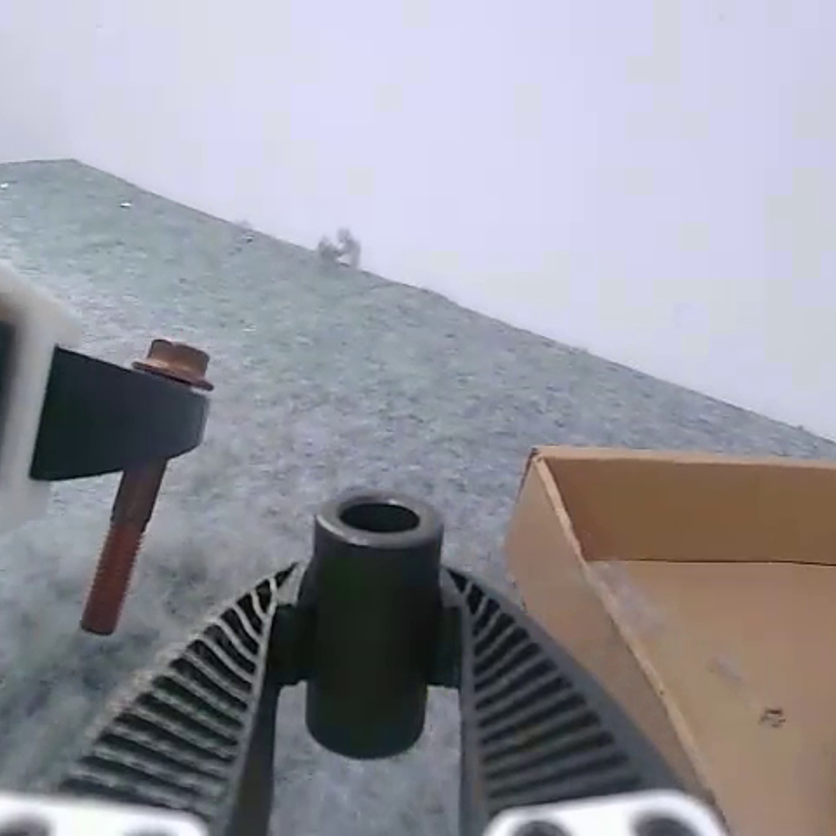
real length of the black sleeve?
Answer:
3.9 cm
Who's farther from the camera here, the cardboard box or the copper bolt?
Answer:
The cardboard box
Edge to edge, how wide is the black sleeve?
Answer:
2.0 cm
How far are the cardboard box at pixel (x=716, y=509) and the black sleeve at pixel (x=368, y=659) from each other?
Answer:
17.4 cm
